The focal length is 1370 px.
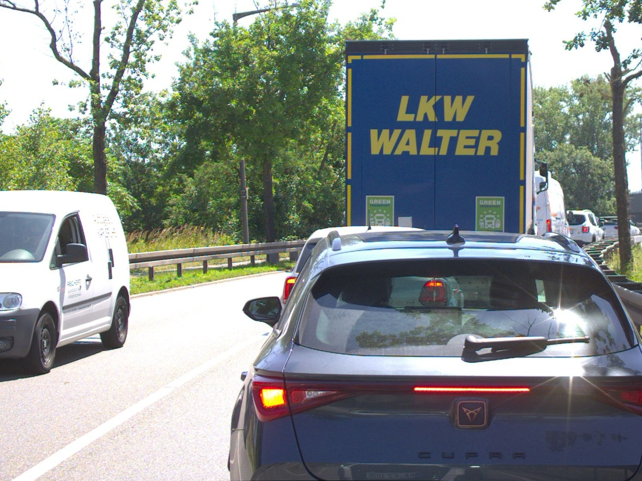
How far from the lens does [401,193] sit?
19439 millimetres

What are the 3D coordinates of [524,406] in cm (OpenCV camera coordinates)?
(66, 54, 448)

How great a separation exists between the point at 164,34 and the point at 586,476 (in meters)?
25.5

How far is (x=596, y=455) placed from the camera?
14.5 feet

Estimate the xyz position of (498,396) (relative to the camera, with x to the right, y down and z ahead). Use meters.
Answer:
(0.58, 0.51, 4.47)

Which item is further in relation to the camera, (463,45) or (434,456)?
(463,45)

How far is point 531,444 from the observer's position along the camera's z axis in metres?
4.44

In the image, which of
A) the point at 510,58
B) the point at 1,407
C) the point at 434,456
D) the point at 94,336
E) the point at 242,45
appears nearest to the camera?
the point at 434,456

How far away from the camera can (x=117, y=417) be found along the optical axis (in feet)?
34.4

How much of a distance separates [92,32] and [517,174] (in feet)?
41.1

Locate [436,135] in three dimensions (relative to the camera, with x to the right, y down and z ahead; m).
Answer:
(1.62, -1.47, 19.32)

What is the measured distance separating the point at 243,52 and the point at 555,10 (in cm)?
2428

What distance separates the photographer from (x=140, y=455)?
882 cm

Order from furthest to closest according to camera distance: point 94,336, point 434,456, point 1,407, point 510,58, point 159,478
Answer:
1. point 510,58
2. point 94,336
3. point 1,407
4. point 159,478
5. point 434,456

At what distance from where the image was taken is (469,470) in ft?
14.5

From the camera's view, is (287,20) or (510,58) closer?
(510,58)

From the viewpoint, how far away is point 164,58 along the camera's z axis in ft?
95.7

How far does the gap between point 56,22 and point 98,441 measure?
1938 centimetres

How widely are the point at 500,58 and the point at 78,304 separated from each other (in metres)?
7.68

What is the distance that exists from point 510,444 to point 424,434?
11.0 inches

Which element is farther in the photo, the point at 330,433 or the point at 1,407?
the point at 1,407

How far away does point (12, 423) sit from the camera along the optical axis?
33.9ft

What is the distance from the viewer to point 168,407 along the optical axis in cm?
1122
